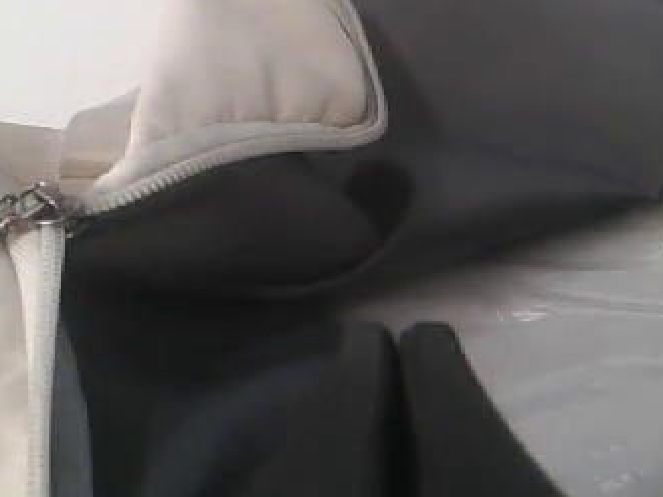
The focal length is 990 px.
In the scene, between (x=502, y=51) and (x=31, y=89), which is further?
(x=31, y=89)

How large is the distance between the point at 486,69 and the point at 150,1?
1.025 ft

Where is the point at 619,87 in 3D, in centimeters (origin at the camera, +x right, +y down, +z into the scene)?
(9.2, -5.1, 31.0)

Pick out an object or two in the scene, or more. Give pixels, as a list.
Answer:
- crinkled plastic sheet (587, 380)

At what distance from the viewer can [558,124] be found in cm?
30.9

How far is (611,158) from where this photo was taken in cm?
30.9

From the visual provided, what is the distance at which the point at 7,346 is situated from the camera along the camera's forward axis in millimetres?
164

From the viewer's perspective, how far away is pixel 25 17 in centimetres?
56.7

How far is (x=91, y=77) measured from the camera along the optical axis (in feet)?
1.701

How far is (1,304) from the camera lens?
0.168 metres

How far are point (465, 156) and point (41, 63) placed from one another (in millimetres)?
311

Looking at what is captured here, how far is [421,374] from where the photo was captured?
0.334 feet

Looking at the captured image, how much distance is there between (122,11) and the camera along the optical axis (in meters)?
0.562

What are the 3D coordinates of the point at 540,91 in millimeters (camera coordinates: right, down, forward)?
(66, -49, 309)
